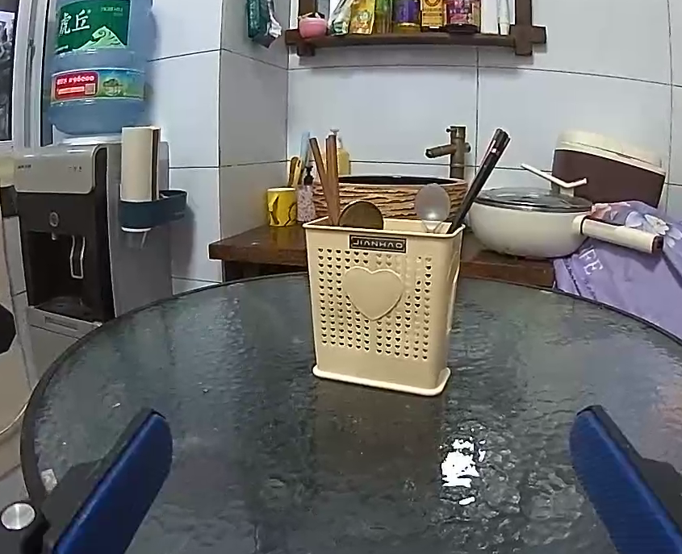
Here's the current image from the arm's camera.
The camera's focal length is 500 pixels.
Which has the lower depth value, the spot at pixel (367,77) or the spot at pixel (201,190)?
the spot at pixel (201,190)

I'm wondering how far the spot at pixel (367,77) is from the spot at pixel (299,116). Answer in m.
0.253 metres

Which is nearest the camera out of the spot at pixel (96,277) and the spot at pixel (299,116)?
the spot at pixel (96,277)

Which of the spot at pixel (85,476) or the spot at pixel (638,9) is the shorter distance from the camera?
the spot at pixel (85,476)

